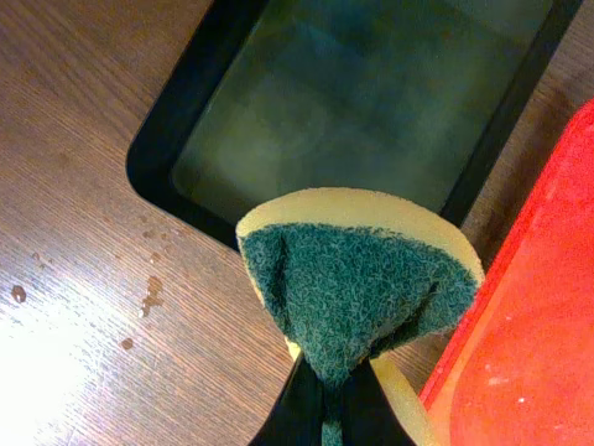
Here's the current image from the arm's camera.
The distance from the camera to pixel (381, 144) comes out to 0.261 m.
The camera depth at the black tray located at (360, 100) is 0.265 m.
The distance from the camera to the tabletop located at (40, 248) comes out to 0.296 m.
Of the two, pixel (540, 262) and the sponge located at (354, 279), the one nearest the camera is the sponge located at (354, 279).
